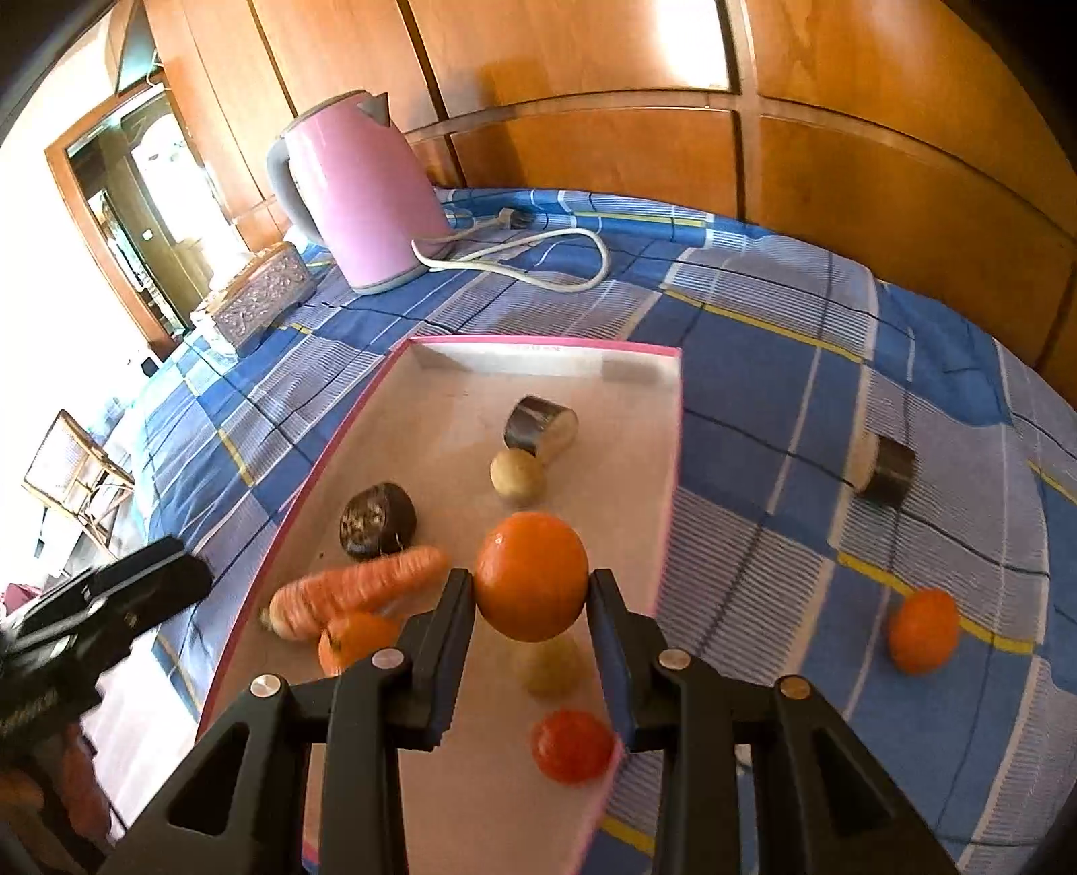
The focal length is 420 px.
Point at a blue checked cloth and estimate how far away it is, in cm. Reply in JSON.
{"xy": [787, 572], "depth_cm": 16.2}
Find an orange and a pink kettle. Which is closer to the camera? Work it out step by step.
Orange: at (532, 560), depth ≈ 11.0 cm
Pink kettle: at (368, 198), depth ≈ 34.1 cm
Compare the depths: 11.0 < 34.1
Answer: orange
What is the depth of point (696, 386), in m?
0.239
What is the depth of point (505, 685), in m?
0.157
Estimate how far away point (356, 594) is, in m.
0.171
